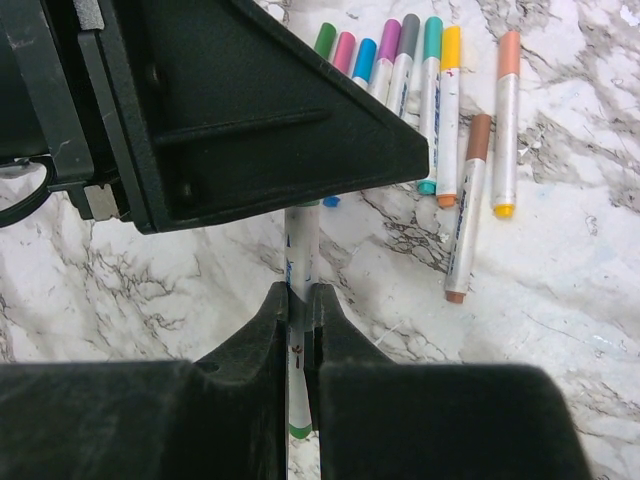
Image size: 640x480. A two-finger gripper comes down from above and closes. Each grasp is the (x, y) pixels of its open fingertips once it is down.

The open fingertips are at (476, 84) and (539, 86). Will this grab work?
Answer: Yes

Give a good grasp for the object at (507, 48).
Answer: [[484, 85], [531, 89]]

